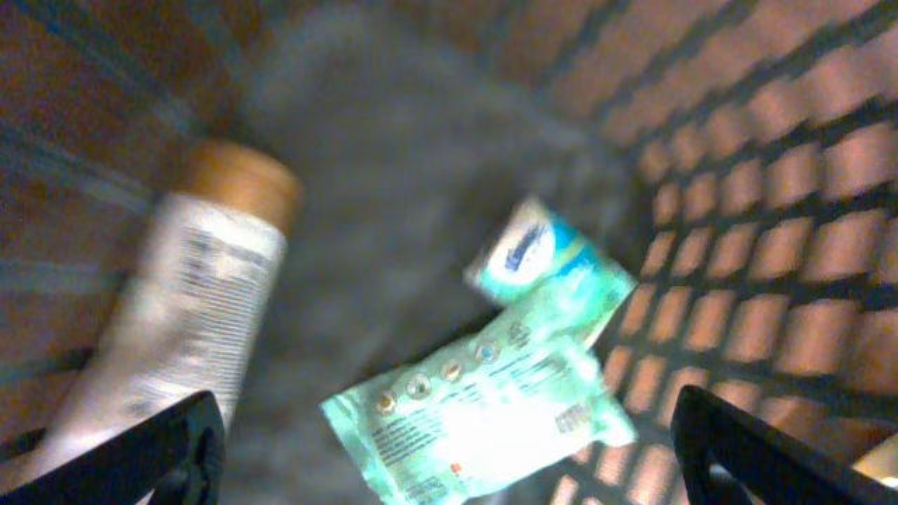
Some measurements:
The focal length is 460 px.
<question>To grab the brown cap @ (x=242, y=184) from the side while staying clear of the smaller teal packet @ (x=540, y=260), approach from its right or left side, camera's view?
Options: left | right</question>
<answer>left</answer>
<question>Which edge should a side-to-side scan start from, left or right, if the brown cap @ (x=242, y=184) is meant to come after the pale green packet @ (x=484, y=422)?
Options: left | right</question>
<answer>right</answer>
